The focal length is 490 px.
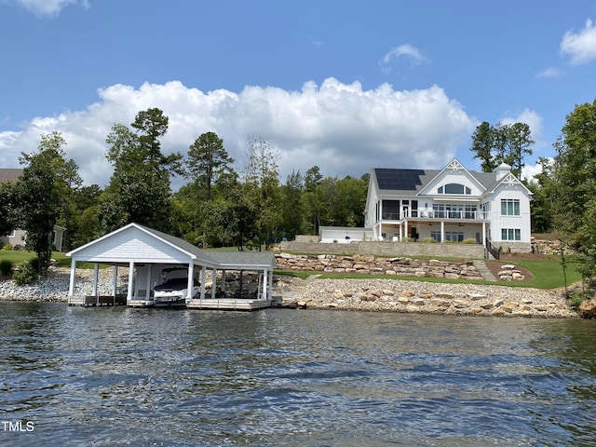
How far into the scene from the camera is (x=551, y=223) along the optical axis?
6347 cm

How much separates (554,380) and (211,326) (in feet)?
45.0

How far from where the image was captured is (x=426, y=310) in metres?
31.5

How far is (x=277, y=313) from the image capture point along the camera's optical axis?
94.1 feet

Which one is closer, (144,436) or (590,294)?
(144,436)

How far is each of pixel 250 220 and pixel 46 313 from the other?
72.3ft

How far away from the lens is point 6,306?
28.9 metres

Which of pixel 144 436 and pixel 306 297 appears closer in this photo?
pixel 144 436

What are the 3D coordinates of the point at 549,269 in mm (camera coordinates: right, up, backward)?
(21909, -4009, -42219)

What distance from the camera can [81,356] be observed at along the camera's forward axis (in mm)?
13227

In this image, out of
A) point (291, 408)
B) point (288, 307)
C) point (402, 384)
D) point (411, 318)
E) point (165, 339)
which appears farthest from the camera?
point (288, 307)

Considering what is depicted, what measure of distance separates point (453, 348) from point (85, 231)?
5840 centimetres

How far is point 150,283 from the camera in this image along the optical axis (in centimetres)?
3488

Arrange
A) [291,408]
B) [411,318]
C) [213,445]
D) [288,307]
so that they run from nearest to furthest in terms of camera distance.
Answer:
1. [213,445]
2. [291,408]
3. [411,318]
4. [288,307]

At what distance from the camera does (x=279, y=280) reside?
3959 cm

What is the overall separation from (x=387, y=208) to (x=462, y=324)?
3341 centimetres

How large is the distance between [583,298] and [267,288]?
71.6ft

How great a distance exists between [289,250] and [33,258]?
2326cm

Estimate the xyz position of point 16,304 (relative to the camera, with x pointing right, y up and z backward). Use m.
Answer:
(-18.15, -5.19, -31.28)

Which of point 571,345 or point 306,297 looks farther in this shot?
point 306,297

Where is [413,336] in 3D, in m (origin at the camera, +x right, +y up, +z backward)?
(4.61, -4.49, -19.28)

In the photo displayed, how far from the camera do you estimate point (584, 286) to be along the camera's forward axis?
3438cm

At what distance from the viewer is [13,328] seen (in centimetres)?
1870
